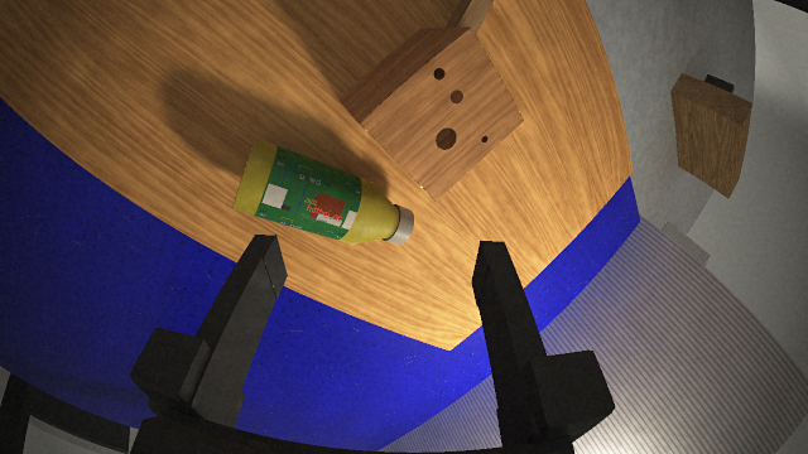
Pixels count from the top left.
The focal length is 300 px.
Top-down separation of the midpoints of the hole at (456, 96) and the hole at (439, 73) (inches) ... 0.7 inches
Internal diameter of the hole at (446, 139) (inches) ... 0.5 inches
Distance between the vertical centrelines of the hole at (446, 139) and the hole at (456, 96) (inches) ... 1.0 inches
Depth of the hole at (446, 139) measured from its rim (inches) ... 0.3 inches
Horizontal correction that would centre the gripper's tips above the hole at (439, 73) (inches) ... 3.1 inches
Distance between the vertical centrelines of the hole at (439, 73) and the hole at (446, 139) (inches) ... 1.5 inches
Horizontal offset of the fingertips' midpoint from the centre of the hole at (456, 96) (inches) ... 3.1 inches
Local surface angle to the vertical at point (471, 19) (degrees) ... 89 deg
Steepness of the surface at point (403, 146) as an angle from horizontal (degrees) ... 0 deg
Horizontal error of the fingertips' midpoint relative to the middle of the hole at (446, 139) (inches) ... 2.4 inches
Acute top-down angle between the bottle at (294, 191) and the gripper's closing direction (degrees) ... 31 deg
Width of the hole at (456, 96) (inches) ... 0.3 inches
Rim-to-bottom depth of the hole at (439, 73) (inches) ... 0.4 inches
